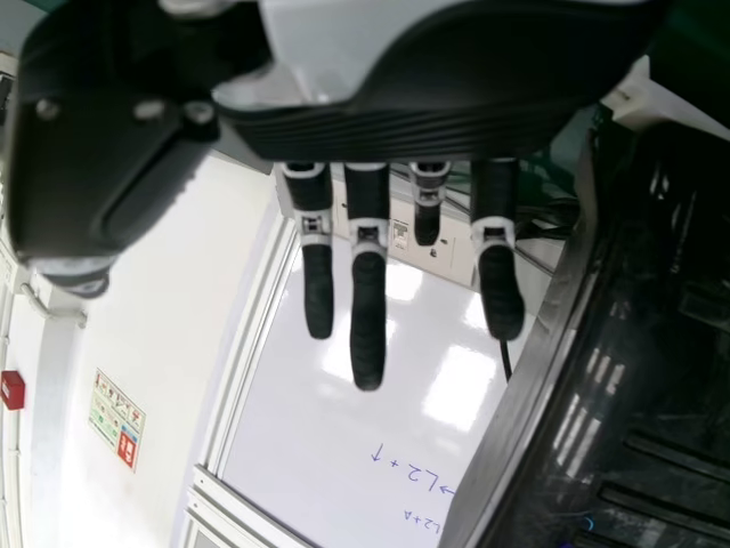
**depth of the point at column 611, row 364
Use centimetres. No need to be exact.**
6 cm

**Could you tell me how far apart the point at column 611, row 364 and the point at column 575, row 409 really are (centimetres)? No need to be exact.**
1 cm

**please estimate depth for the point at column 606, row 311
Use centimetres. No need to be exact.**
6 cm

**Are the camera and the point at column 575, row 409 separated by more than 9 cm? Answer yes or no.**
No

